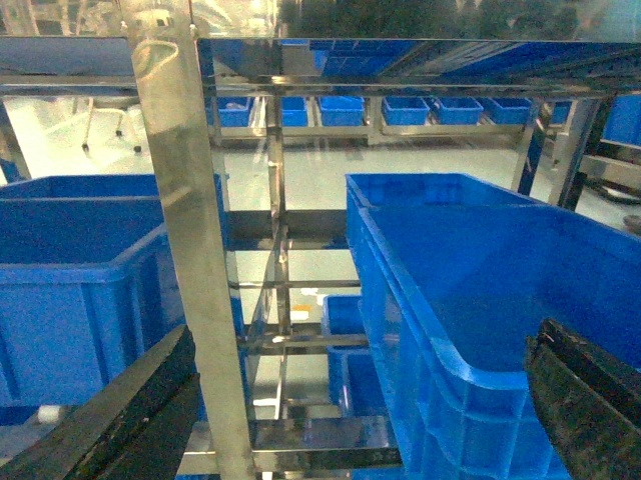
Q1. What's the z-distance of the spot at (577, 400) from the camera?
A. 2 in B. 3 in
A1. B

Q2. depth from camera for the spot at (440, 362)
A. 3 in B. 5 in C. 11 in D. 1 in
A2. C

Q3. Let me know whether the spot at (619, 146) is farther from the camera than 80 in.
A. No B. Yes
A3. A

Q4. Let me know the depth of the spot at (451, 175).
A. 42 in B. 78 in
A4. A

